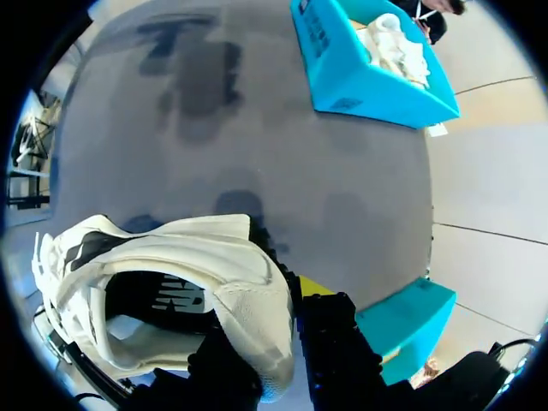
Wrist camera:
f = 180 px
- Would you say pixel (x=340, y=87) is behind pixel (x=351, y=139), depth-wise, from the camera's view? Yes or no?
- no
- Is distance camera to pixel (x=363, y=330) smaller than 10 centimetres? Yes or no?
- no
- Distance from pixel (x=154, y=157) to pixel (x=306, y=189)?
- The distance is about 24.1 centimetres.
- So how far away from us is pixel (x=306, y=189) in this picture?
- I'd estimate 27.3 centimetres.
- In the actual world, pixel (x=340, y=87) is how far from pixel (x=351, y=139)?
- Around 11.2 centimetres, point to point.
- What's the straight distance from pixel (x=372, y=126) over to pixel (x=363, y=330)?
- My estimate is 39.9 centimetres.
